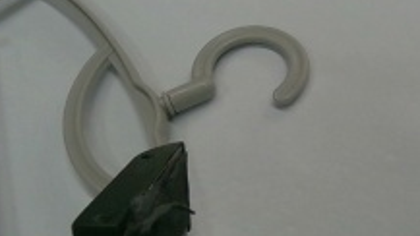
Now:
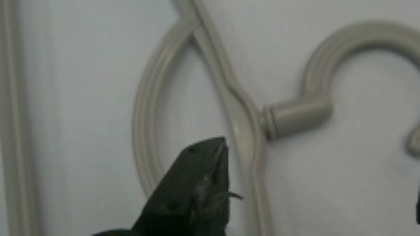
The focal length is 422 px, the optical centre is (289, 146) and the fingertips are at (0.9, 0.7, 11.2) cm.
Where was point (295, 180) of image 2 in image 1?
[194, 146]
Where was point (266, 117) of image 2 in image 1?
[164, 99]
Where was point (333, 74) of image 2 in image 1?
[215, 65]
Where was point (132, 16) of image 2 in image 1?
[62, 58]
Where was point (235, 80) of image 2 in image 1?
[140, 80]
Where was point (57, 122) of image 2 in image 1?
[4, 142]
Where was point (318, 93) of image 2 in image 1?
[203, 77]
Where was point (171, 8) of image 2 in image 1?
[90, 46]
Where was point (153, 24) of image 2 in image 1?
[78, 60]
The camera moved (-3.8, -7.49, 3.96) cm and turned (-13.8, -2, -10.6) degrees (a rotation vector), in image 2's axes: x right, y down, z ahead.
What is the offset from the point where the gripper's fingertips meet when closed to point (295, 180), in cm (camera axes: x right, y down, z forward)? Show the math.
Same point in image 1: (194, 146)
Lens distortion: small
Without the rotation = (194, 146) rotated by (13.8, 2, 10.6) degrees = (218, 26)
Shift in y = 26 - 180 = -154 px
Pixels from centre = 26 - 146 = -120 px
Depth = (focal length * move down - pixels from centre * move ahead) / shift = (422 * (-7.49) - (-120) * 3.96) / (-154) = (-3160.78 - (-475.2)) / (-154) = -2685.58 / (-154) = 17.4 cm
Right of the camera = (x - centre x) * depth / focal length = (295 - 289) * 17.4 / 422 = 0.2 cm
Down from the camera = (y - centre y) * depth / focal length = (180 - 146) * 17.4 / 422 = 1.4 cm
Offset = (right, down, depth) - fingertips = (0.2, 1.4, 17.4) - (0.9, 0.7, 11.2) = (-0.7, 0.7, 6.2) cm
If I closed now, would that point be between the fingertips? no
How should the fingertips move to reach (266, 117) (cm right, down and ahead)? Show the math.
Same point in image 1: (164, 99)
Lens distortion: small
Without the rotation = (164, 99) rotated by (13.8, 2, 10.6) degrees = (193, -30)
Shift in y = -30 - 117 = -147 px
Pixels from centre = -30 - 146 = -176 px
Depth = (focal length * move down - pixels from centre * move ahead) / shift = (422 * (-7.49) - (-176) * 3.96) / (-147) = (-3160.78 - (-696.96)) / (-147) = -2463.82 / (-147) = 16.8 cm
Right of the camera = (x - centre x) * depth / focal length = (266 - 289) * 16.8 / 422 = -0.9 cm
Down from the camera = (y - centre y) * depth / focal length = (117 - 146) * 16.8 / 422 = -1.2 cm
Offset = (right, down, depth) - fingertips = (-0.9, -1.2, 16.8) - (0.9, 0.7, 11.2) = (-1.8, -1.9, 5.6) cm
If I closed now, would that point be between the fingertips? no
